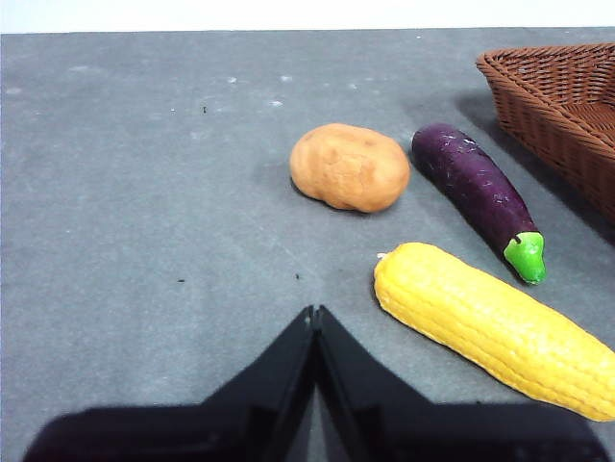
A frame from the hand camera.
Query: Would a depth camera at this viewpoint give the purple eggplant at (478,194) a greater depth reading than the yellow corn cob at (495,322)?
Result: yes
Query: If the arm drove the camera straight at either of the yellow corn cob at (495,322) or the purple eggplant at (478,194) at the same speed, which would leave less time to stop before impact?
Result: the yellow corn cob
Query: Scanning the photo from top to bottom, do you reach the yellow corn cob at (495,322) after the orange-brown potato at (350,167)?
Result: yes
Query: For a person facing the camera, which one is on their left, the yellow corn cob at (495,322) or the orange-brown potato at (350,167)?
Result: the yellow corn cob
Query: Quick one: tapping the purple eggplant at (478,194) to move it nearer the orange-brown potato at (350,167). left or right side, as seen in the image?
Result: right
